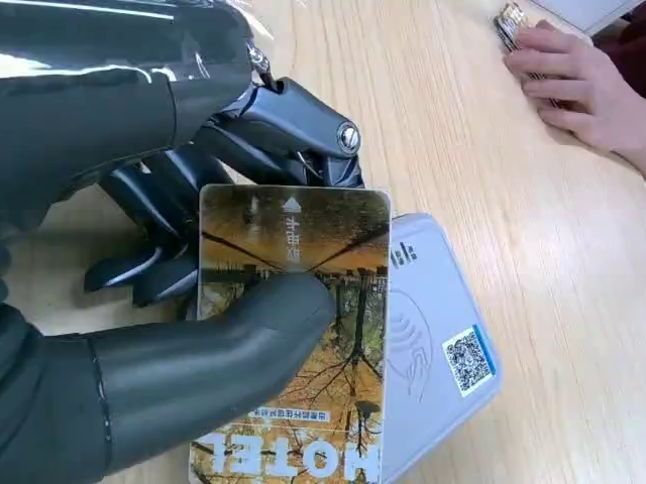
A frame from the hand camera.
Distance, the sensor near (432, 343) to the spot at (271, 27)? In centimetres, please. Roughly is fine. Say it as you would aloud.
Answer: seventeen centimetres
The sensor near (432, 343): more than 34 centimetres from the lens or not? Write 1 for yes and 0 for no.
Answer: 0
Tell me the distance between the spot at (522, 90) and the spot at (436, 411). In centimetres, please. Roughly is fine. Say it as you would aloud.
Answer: twenty-nine centimetres
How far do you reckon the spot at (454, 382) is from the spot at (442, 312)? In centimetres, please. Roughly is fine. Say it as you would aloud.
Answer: three centimetres
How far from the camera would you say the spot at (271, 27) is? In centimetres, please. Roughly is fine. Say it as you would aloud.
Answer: twenty-two centimetres
